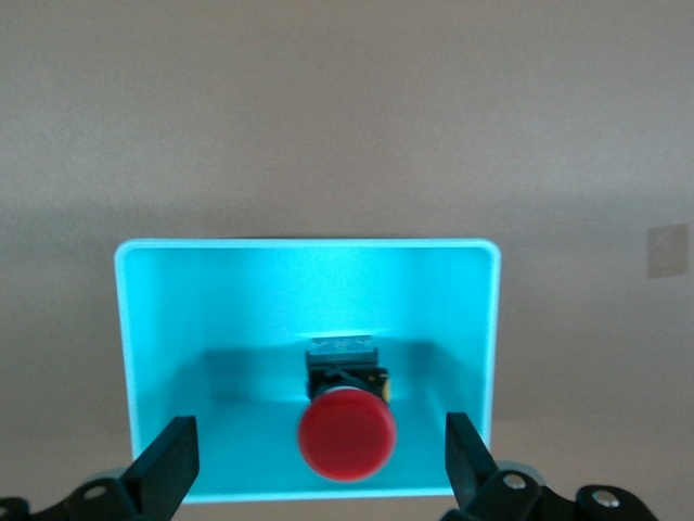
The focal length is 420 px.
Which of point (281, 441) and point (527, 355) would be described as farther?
point (527, 355)

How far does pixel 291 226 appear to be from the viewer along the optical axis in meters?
0.22

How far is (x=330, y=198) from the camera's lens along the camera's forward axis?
221 mm

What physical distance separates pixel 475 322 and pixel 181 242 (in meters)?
0.12

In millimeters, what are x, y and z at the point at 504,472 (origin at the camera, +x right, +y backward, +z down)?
(41, -111, 55)

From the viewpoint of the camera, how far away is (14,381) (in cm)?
22.8

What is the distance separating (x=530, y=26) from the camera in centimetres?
21.2

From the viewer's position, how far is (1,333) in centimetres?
22.4

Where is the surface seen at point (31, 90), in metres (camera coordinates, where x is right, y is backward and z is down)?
(-0.157, -0.205, -0.086)

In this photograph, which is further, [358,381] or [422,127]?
[422,127]

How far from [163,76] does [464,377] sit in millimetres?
207

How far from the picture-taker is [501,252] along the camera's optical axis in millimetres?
231

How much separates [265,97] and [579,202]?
176 mm

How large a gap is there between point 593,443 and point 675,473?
57 millimetres

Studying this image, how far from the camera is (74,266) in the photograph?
0.722 feet

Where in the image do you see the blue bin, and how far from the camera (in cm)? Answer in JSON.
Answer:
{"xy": [142, 358], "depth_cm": 16.8}

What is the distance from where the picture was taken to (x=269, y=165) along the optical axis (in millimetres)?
217

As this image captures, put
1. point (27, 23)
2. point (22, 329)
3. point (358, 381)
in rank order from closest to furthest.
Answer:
point (358, 381), point (27, 23), point (22, 329)
